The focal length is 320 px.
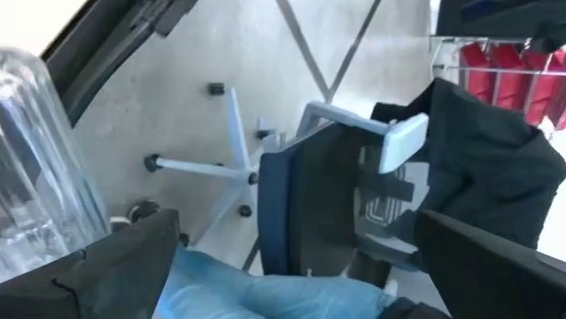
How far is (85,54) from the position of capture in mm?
150

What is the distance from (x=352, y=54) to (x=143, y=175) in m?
1.745

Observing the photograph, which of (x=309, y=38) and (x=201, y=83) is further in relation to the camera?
(x=309, y=38)

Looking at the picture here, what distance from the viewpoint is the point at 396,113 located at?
1.149 m

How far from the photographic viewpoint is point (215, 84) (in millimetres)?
1291

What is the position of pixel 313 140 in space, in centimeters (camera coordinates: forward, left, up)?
(93.4, -8.8, 5.4)

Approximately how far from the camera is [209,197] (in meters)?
1.359

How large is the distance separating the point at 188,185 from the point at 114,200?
288mm

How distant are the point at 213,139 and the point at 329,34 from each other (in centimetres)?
111.2

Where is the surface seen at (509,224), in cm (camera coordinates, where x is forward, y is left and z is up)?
(88.8, -61.5, -17.7)

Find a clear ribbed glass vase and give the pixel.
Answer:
(5, 144)

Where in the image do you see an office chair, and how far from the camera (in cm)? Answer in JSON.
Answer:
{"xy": [319, 205], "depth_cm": 100.7}

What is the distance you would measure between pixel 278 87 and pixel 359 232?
0.809m

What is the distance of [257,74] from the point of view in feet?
4.918

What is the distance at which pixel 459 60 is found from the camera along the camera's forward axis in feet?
14.476

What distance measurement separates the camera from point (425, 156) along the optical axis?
102.7 cm

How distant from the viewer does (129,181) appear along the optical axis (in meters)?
1.063

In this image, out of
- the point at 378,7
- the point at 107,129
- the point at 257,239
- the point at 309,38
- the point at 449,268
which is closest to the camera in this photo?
the point at 449,268

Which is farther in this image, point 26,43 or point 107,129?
point 107,129
